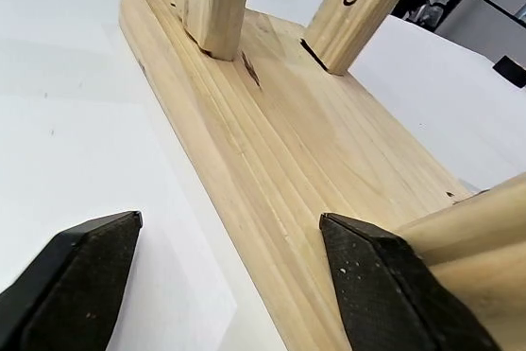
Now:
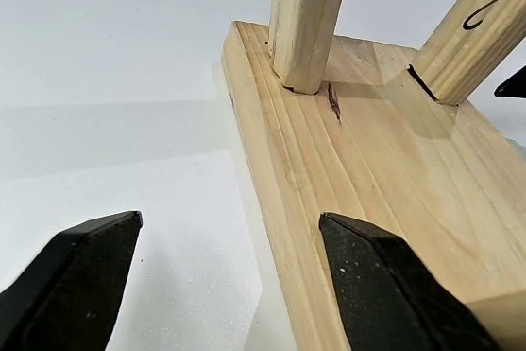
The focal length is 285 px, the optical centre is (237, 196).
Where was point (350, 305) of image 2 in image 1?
on the gripper
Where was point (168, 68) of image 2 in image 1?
hidden
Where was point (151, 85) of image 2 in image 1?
hidden
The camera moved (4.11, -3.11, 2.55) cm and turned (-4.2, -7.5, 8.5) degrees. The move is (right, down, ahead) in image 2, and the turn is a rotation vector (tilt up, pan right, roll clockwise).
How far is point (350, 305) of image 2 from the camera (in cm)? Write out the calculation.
Match in image 1: it moves with the camera, so can't triangulate
Depth ~ 7.7 cm
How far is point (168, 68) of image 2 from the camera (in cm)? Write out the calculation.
Match in image 1: hidden, so can't triangulate
Depth ~ 19.4 cm
